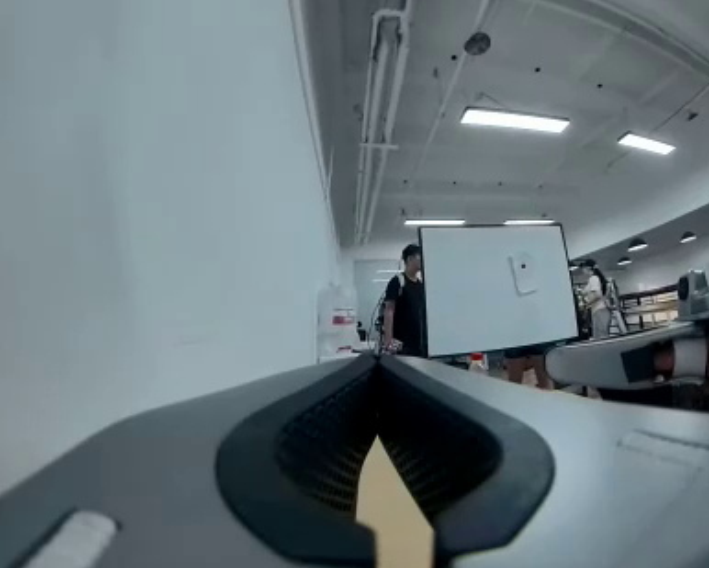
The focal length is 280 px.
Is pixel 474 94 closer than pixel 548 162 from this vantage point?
Yes

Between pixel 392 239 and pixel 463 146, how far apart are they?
1.96 m

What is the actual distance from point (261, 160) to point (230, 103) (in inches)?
8.87

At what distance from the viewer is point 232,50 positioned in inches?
15.58

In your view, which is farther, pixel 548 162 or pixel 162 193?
pixel 548 162

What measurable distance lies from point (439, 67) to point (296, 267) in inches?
101.26

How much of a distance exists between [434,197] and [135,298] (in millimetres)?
5186

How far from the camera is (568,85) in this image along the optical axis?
7.162ft

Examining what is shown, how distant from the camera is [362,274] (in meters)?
4.68

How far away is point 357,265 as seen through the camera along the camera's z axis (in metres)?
4.71

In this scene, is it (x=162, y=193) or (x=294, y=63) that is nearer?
(x=162, y=193)

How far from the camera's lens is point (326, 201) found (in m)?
2.29

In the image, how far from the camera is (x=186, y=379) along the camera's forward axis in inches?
14.74

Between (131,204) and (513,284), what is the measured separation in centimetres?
199.5

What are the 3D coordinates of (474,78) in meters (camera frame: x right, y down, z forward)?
(1.304, -2.172, 2.287)

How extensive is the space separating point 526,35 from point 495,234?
6.844 feet

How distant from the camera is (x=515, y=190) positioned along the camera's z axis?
4.73m

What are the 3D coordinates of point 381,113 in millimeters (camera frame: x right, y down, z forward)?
(218, -1432, 2031)

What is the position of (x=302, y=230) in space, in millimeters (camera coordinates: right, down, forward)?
(-252, -250, 1290)

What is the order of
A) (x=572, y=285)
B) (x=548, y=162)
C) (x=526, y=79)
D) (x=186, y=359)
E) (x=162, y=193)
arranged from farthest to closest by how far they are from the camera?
1. (x=548, y=162)
2. (x=526, y=79)
3. (x=572, y=285)
4. (x=186, y=359)
5. (x=162, y=193)

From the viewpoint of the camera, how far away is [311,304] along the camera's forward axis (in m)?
1.66

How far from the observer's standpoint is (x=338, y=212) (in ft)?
14.46

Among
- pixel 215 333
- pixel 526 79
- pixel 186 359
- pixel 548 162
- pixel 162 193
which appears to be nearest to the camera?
pixel 162 193
